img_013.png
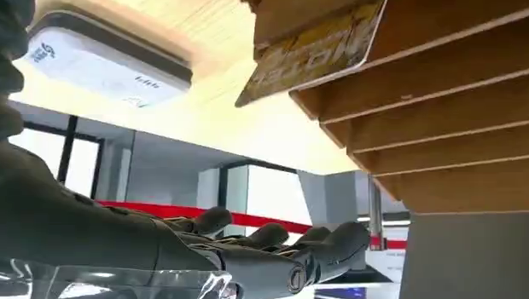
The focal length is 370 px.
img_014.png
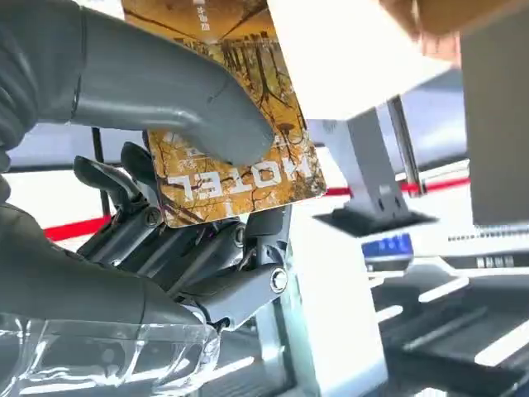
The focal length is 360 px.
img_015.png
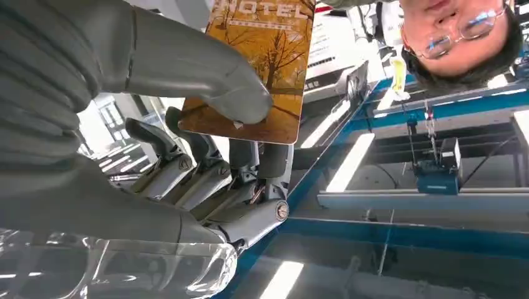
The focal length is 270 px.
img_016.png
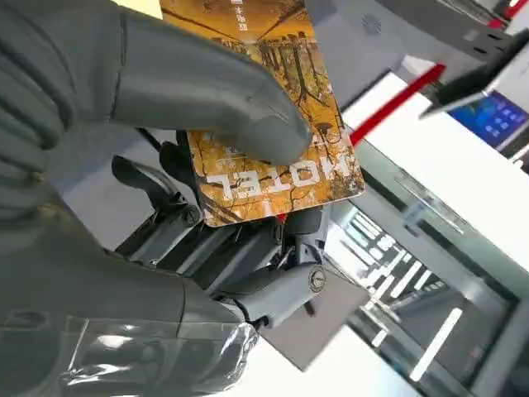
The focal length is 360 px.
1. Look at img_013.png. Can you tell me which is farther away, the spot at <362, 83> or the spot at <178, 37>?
When the spot at <362, 83> and the spot at <178, 37> are compared by camera distance, the farther is the spot at <178, 37>.
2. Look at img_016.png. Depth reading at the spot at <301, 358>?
Relative to the camera, the spot at <301, 358> sits at a depth of 0.992 meters.
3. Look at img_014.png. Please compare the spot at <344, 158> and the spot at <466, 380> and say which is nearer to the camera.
For the spot at <344, 158> versus the spot at <466, 380>, closer to the camera is the spot at <344, 158>.
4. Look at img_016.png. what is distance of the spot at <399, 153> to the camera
Judging by eye, the spot at <399, 153> is 3.280 meters from the camera.
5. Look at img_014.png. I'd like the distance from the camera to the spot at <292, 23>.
Judging by eye, the spot at <292, 23> is 0.387 meters from the camera.
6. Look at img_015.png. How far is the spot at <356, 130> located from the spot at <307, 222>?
The straight-line distance between the spot at <356, 130> and the spot at <307, 222> is 2.782 meters.
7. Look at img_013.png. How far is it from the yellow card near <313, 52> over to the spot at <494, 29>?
The spot at <494, 29> lies at a distance from the yellow card near <313, 52> of about 0.076 meters.
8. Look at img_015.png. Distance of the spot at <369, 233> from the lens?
The spot at <369, 233> is at a depth of 2.225 meters.
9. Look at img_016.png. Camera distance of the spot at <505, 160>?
The distance between the lens and the spot at <505, 160> is 3.364 meters.
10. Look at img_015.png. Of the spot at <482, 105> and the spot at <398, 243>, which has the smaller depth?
Of the two, the spot at <482, 105> and the spot at <398, 243>, the one nearest the camera is the spot at <398, 243>.
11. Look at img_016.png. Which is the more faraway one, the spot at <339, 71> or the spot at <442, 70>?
Of the spot at <339, 71> and the spot at <442, 70>, the one with the larger depth is the spot at <339, 71>.
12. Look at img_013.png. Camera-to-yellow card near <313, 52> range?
Along the camera's viewing axis, the yellow card near <313, 52> is 0.126 meters out.
